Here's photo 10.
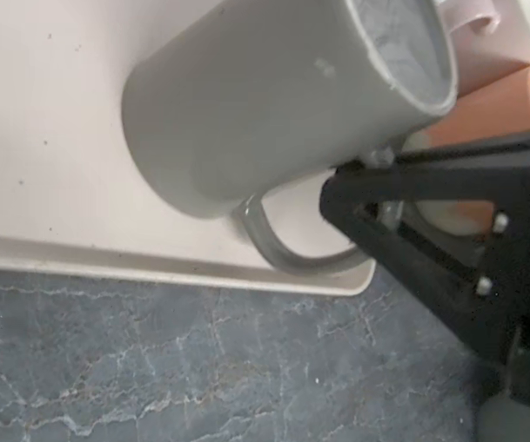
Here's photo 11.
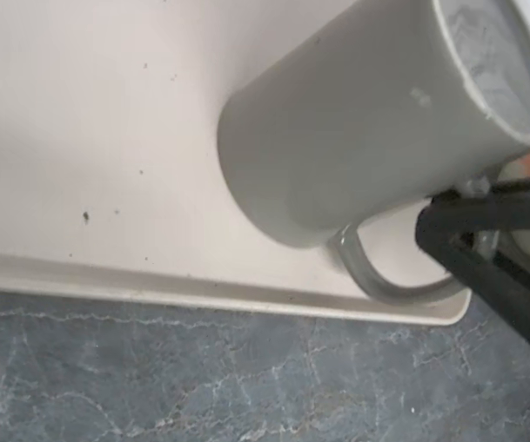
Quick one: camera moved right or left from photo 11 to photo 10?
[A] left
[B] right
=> B
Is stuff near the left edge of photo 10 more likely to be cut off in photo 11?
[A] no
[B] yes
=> A
